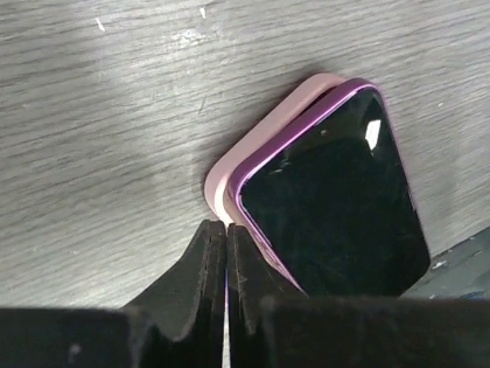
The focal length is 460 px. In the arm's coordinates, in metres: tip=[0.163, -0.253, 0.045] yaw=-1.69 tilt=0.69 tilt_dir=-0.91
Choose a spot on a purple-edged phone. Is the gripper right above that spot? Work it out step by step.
Purple-edged phone: at (322, 196)
Where the gripper would land: (180, 196)
Gap right in the image ≈ 0.053 m
Gap up in the image ≈ -0.005 m
Image right, in the arm's axes = (cos(yaw), sin(yaw)) = (cos(-1.69), sin(-1.69)) = (-0.119, -0.993)
Image up, in the arm's axes = (-sin(yaw), cos(yaw)) = (0.993, -0.119)
Move = gap right * image right + gap up * image up = 0.053 * (-0.119, -0.993) + (-0.005) * (0.993, -0.119) = (-0.011, -0.052) m
New position = tip + move = (0.163, -0.253) + (-0.011, -0.052) = (0.152, -0.305) m
Distance to move = sqrt((-0.011)^2 + (-0.052)^2) = 0.053 m
Lined up (within 0.02 m)? 0.053 >= 0.02, so no
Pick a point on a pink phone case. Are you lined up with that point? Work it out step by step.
Pink phone case: at (320, 83)
Where the gripper would land: (180, 196)
Gap right in the image ≈ 0.053 m
Gap up in the image ≈ 0.040 m
Image right, in the arm's axes = (cos(yaw), sin(yaw)) = (cos(-1.69), sin(-1.69)) = (-0.119, -0.993)
Image up, in the arm's axes = (-sin(yaw), cos(yaw)) = (0.993, -0.119)
Move = gap right * image right + gap up * image up = 0.053 * (-0.119, -0.993) + 0.040 * (0.993, -0.119) = (0.033, -0.057) m
New position = tip + move = (0.163, -0.253) + (0.033, -0.057) = (0.196, -0.310) m
Distance to move = sqrt(0.033^2 + (-0.057)^2) = 0.066 m
Lined up (within 0.02 m)? 0.066 >= 0.02, so no
